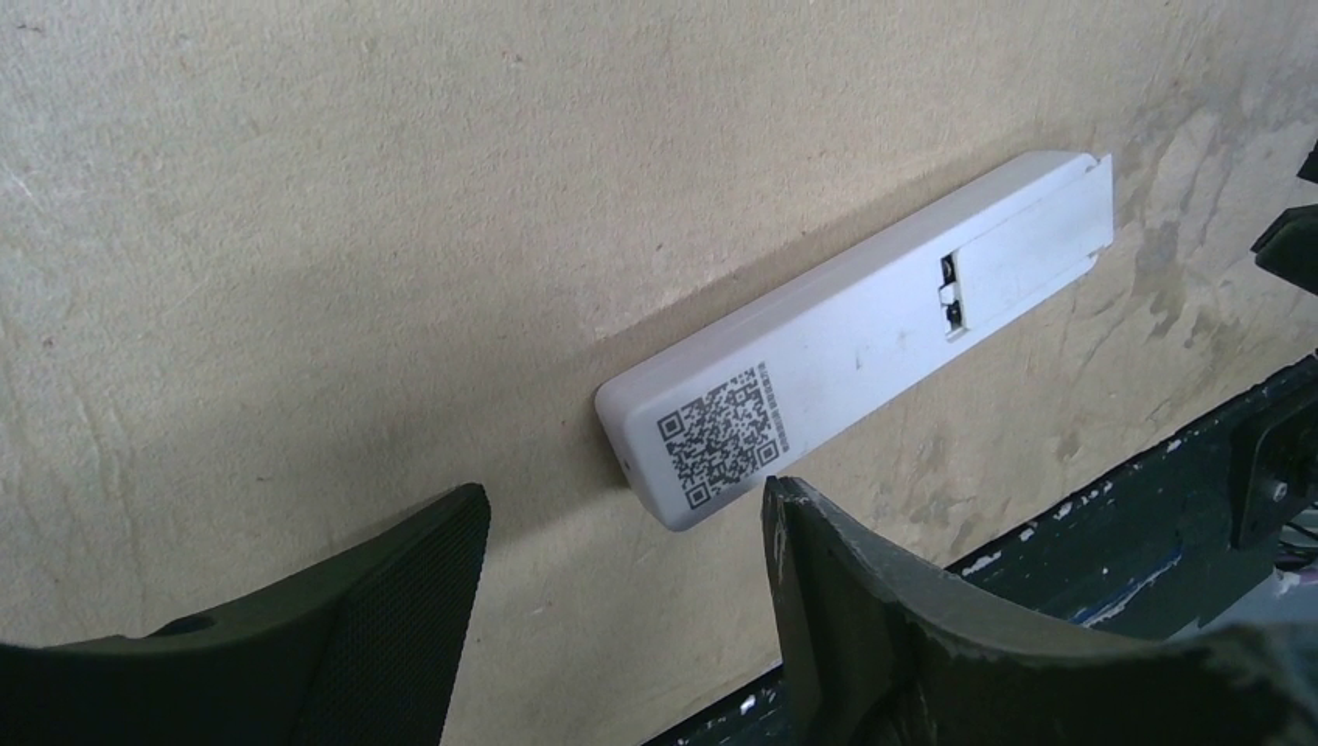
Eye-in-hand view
- Not the length, the width: how wide is the black QR code? Roughly is fine. Reply in plain English.
- About 28 mm, judging by the image.
- Camera-to-black QR code range? Roughly is fine. Reply in plain English.
- The camera is 150 mm from the black QR code.
